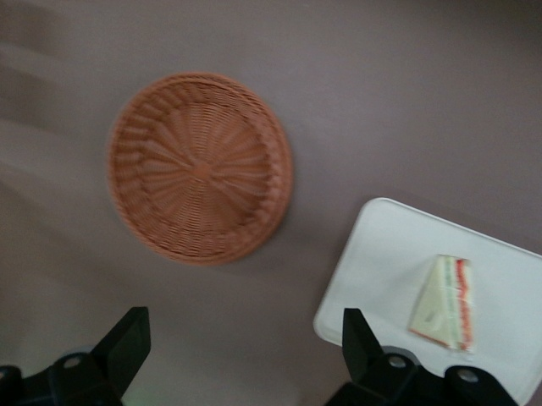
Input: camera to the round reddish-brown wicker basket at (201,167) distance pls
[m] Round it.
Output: 0.54m.
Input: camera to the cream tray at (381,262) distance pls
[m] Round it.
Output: 0.54m.
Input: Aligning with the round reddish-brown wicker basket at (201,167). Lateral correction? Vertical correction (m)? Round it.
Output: Left: 0.11m; up: 0.05m.
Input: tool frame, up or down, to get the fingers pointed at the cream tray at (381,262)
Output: Down.
